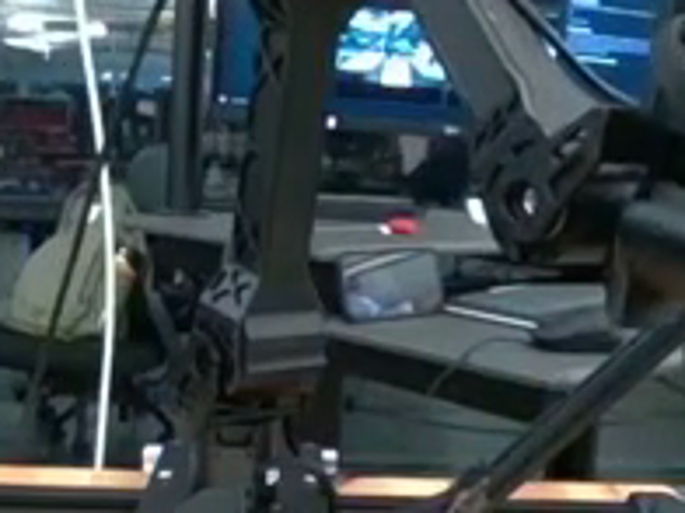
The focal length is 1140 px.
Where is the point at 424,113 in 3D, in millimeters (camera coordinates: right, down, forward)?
(101, -175, 1420)

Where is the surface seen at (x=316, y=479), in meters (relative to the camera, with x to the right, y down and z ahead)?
(-0.017, 0.146, 0.730)

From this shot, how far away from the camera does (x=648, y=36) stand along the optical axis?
4.960 ft

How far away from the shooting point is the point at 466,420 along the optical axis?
3.855 ft

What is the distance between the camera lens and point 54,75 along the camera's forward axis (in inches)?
143.37

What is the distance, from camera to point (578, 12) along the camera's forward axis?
1454 mm

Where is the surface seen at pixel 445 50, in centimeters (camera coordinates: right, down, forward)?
(5.0, -10.1, 56.8)

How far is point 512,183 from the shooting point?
1.693 feet

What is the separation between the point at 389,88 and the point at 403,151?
12.0 centimetres

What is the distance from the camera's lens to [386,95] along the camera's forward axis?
1.392 meters

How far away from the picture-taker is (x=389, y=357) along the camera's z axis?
1174mm

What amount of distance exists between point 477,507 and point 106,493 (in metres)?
0.256

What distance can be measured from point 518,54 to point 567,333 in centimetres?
64.9

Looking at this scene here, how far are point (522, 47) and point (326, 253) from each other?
750 millimetres

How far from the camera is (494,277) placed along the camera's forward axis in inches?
55.66

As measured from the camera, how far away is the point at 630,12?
1.493 m
